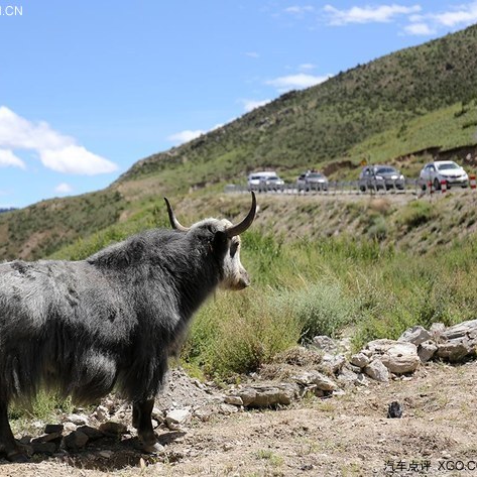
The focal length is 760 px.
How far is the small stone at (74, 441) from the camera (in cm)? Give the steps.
Opposite edges: (63, 439), (88, 439)
Actual span ≈ 26.9 cm
Apparent span = 88 − 63 = 25 px
Depth = focal length × actual span / apparent span = 760 × 26.9 / 25 = 817.8 cm
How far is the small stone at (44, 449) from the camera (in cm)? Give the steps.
Opposite edges: (32, 449), (57, 447)
Actual span ≈ 25.6 cm
Apparent span = √((57 − 32)² + (449 − 447)²) = 25 px
Depth = focal length × actual span / apparent span = 760 × 25.6 / 25 = 778.2 cm
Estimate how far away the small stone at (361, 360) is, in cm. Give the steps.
Opposite edges: (352, 354), (366, 365)
Actual span ≈ 24.1 cm
Apparent span = √((366 − 352)² + (365 − 354)²) = 18 px
Depth = focal length × actual span / apparent span = 760 × 24.1 / 18 = 1017.6 cm
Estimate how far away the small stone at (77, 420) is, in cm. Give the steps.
Opposite edges: (64, 418), (87, 421)
Actual span ≈ 27.2 cm
Apparent span = √((87 − 64)² + (421 − 418)²) = 23 px
Depth = focal length × actual span / apparent span = 760 × 27.2 / 23 = 898.8 cm
